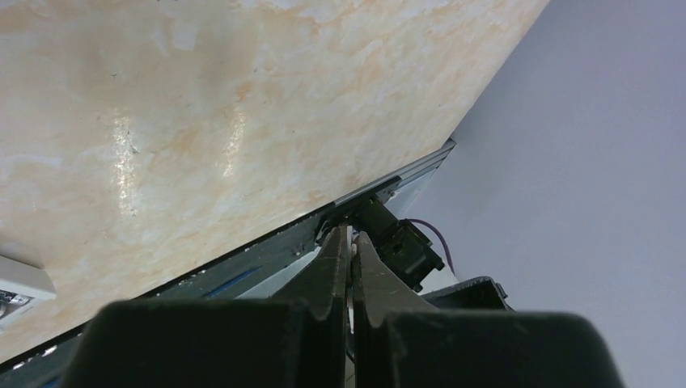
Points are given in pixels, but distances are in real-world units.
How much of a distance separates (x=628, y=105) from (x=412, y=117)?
37.0 cm

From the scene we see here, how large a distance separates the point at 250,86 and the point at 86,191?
0.363 ft

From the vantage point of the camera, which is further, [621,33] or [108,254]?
[621,33]

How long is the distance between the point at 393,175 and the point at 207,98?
0.440m

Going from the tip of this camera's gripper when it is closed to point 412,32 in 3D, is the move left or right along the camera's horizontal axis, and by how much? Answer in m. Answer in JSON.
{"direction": "right", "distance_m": 0.057}

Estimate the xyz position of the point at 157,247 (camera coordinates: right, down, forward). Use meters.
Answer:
(-0.152, 0.043, 0.276)

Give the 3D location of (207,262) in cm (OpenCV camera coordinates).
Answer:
(-14.5, 7.0, 35.8)

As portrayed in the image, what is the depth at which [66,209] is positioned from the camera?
0.628ft

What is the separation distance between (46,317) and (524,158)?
726mm

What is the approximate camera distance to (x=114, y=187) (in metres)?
0.204

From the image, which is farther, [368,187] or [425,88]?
[368,187]

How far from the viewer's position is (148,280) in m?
0.304

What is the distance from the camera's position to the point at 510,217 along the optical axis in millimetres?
739

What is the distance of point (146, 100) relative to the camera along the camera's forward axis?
177 mm

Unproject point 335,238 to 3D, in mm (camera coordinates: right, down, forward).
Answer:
(-5, 16, 131)

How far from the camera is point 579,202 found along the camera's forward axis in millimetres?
641

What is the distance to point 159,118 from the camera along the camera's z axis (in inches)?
7.51

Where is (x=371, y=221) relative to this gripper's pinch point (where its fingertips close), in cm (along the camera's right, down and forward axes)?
(3.5, 2.2, 39.2)

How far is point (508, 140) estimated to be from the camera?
0.689m

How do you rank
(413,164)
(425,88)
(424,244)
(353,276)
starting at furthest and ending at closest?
1. (413,164)
2. (424,244)
3. (425,88)
4. (353,276)

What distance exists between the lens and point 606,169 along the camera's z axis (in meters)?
0.596

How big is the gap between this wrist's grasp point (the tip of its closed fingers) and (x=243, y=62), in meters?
0.126

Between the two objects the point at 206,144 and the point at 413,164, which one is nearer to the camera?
the point at 206,144

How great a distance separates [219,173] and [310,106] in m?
0.089

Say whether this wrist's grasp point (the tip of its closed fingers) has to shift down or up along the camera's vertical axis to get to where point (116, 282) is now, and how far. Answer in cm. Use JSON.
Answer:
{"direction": "down", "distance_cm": 5.1}

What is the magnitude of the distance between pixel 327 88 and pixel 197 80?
11.4 centimetres

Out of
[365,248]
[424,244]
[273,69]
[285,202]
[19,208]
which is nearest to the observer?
[365,248]
